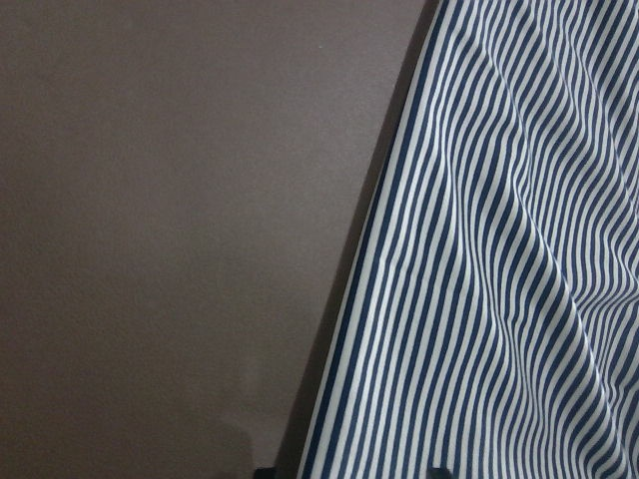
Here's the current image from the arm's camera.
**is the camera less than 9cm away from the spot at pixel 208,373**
No

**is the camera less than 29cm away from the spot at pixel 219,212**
Yes

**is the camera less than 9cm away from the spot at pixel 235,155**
No

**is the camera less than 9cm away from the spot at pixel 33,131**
No

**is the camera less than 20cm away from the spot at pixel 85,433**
Yes

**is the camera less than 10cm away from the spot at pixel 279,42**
No

